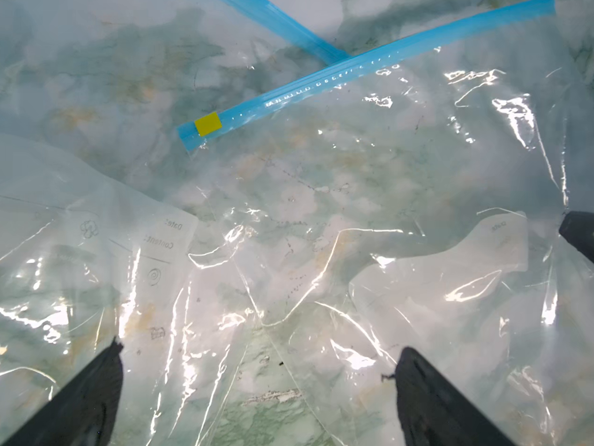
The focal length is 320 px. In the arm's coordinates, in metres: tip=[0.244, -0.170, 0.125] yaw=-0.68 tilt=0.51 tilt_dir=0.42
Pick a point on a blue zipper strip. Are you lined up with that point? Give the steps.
Blue zipper strip: pixel (422, 42)
Where the gripper would land: (210, 263)
Offset right in the image ≈ 0.156 m
Offset up in the image ≈ 0.146 m
Image right, in the arm's axes = (cos(yaw), sin(yaw)) = (cos(-0.68), sin(-0.68)) = (0.778, -0.629)
Image up, in the arm's axes = (-sin(yaw), cos(yaw)) = (0.629, 0.778)
Move = offset right × image right + offset up × image up = 0.156 × (0.778, -0.629) + 0.146 × (0.629, 0.778) = (0.213, 0.015) m
Target = tip + move = (0.244, -0.170) + (0.213, 0.015) = (0.457, -0.155) m
Distance to move = √(0.213² + 0.015²) = 0.214 m
Lined up (within 0.02 m)? 0.214 ≥ 0.02, so no
